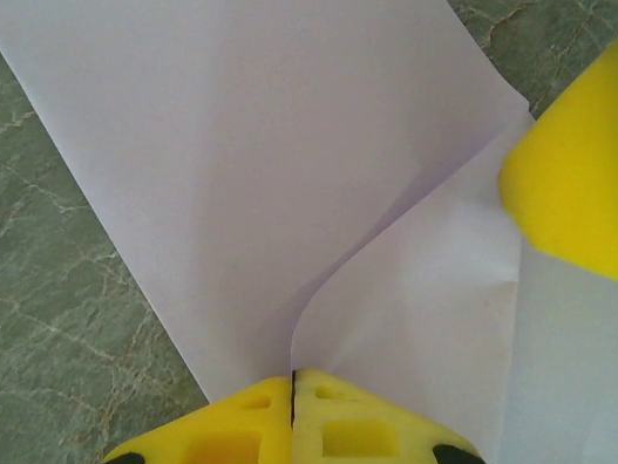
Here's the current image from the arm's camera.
**How far off is the spot at pixel (x=426, y=86) from whoever took this picture? Measure in inches. Roughly is fine.**
4

**does the spot at pixel (x=97, y=8) exceed 3 inches in distance from the camera
Reply YES or NO.**
YES

**What's the distance to the spot at pixel (x=22, y=315) from the camera position? Measure in inches. Roughly is fine.**
4

